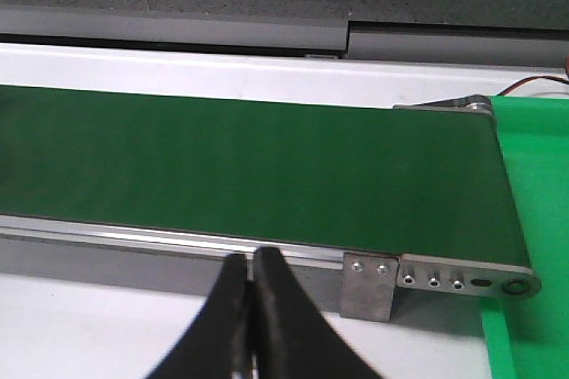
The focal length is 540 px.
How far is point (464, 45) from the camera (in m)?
0.609
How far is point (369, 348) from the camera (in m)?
0.367
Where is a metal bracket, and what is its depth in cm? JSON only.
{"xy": [370, 287], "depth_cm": 35.5}
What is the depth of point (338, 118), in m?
0.439
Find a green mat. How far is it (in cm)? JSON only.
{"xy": [558, 224], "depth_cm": 43.5}
